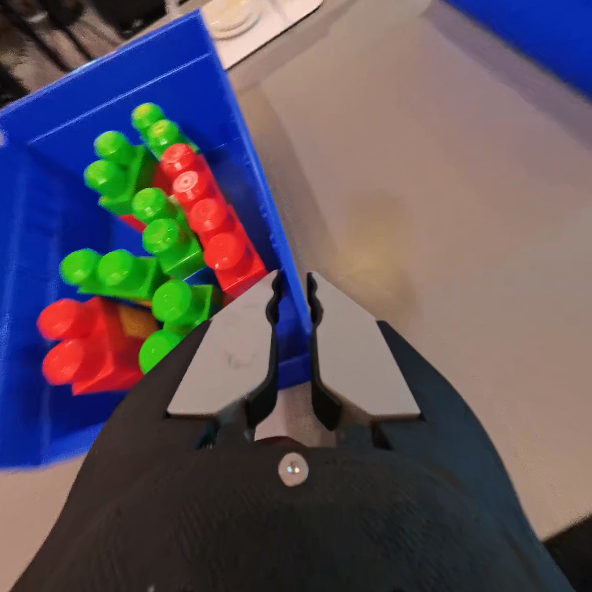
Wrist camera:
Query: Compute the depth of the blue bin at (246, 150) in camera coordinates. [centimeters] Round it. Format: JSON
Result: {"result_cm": 15}
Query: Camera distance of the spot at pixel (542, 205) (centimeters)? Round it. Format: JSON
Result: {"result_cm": 20}
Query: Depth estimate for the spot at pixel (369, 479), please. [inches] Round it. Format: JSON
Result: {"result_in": 2}
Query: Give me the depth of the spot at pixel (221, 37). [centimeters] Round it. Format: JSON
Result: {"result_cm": 35}
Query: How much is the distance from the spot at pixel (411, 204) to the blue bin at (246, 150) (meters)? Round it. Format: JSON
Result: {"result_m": 0.15}
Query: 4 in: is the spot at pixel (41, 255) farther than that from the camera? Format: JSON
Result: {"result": true}
